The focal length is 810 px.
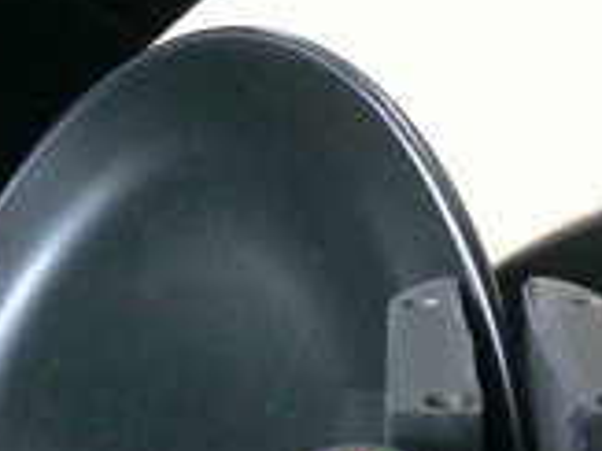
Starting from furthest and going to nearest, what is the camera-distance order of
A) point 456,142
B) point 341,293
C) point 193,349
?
1. point 456,142
2. point 193,349
3. point 341,293

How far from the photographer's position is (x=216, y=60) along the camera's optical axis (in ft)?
0.61

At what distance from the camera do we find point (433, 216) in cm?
11.1

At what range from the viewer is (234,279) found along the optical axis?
17.9cm

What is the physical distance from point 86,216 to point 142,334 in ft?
0.14

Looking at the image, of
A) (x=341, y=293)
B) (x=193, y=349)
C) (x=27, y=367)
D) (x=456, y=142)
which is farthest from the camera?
(x=456, y=142)

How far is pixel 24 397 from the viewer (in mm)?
220

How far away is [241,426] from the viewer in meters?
0.17

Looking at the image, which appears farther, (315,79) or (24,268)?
(24,268)

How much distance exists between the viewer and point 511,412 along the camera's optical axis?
0.09m

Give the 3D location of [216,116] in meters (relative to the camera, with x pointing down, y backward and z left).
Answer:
(-0.024, -0.188, 0.018)

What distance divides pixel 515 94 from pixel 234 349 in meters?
0.16

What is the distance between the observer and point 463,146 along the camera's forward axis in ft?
0.96

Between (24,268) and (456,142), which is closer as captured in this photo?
(24,268)

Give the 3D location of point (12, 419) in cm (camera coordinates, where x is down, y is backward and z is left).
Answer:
(5.1, -22.0, 7.4)

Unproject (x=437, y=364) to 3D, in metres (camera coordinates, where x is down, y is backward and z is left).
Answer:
(0.014, -0.078, -0.014)

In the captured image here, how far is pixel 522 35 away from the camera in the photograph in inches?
11.55

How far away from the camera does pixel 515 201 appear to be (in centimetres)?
25.3

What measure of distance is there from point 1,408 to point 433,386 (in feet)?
0.58

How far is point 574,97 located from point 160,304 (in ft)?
0.48

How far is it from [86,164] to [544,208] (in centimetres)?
13.1

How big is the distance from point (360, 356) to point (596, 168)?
12.7 cm
